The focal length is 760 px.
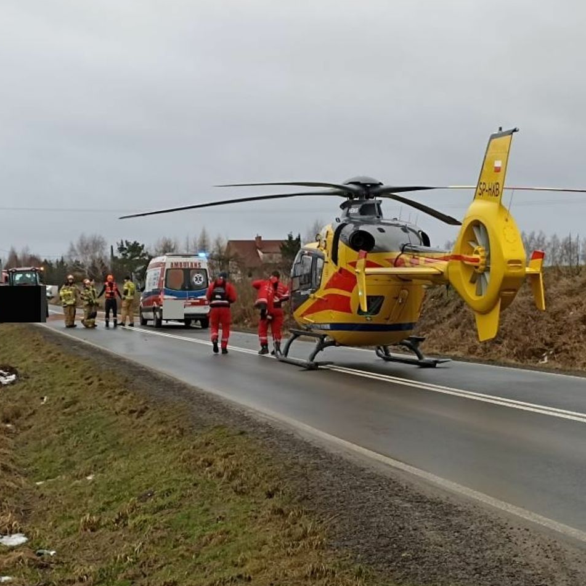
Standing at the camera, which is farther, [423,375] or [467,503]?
[423,375]

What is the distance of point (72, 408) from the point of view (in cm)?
1241

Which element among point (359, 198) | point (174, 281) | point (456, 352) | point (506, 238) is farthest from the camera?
point (174, 281)

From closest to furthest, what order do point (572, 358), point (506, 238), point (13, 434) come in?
point (506, 238) → point (13, 434) → point (572, 358)

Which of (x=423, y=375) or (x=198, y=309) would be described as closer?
(x=423, y=375)

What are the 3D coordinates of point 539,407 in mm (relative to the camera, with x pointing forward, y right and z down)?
(9645, 3170, 1474)

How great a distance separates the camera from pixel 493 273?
10276 mm

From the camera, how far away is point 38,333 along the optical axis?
25.8 meters

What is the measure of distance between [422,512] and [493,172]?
6373mm

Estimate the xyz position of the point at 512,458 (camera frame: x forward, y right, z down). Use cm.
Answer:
(703, 206, 155)

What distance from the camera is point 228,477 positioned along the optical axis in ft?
22.8

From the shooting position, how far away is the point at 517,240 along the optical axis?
33.8 feet

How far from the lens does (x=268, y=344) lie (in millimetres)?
21098

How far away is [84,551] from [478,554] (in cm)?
352

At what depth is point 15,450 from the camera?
10969mm

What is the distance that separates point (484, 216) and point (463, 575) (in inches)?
277

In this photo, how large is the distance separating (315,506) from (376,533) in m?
0.79

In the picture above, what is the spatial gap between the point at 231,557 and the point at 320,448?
8.39 feet

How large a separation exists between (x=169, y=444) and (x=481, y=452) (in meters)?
3.57

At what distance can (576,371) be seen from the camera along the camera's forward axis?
46.5 ft

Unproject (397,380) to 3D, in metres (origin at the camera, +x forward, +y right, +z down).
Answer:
(12.62, 1.75, 1.47)

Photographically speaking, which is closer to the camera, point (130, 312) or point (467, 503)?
point (467, 503)

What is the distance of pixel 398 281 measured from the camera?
13.4 meters
